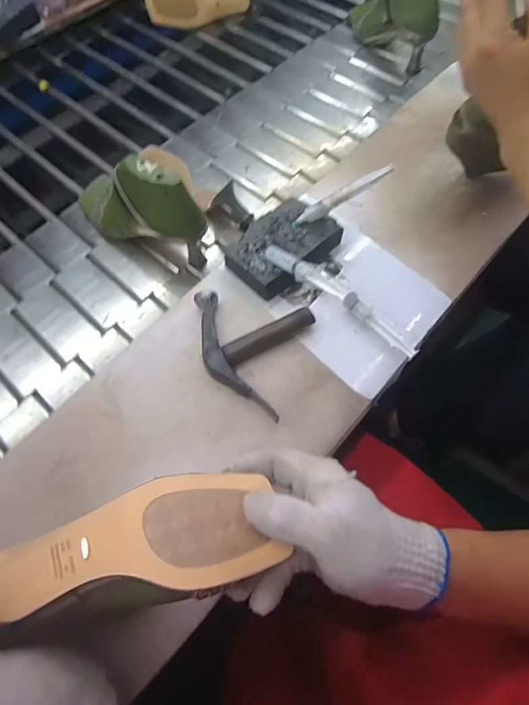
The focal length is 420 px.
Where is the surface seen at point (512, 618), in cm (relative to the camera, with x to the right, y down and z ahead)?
(22.0, 23.6, 37.5)

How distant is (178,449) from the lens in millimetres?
428

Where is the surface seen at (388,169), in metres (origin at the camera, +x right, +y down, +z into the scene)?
(0.139, -0.207, 0.477)

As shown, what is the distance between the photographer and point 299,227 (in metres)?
0.522

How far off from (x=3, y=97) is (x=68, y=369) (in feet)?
2.045

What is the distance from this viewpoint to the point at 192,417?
44.6 cm

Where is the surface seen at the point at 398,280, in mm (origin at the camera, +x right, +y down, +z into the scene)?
(168, -91, 532)

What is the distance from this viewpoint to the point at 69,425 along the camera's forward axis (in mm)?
445

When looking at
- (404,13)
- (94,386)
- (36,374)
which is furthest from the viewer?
(404,13)

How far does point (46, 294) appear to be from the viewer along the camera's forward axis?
593mm

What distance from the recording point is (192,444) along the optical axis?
0.431 meters

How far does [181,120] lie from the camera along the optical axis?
2.522 feet

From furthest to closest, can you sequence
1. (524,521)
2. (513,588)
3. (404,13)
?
(524,521), (404,13), (513,588)

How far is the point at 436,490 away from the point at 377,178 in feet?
1.271

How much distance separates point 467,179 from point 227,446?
1.652 feet

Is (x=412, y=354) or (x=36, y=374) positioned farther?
(x=36, y=374)

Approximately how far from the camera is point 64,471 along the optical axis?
42.5 cm

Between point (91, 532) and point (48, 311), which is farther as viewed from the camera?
point (48, 311)

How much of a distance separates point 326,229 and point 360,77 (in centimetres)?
50.9

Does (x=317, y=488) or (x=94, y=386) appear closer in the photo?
(x=317, y=488)

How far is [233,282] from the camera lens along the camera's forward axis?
0.526 metres

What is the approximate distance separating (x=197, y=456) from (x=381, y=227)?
15.29 inches

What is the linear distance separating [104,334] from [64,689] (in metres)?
0.392
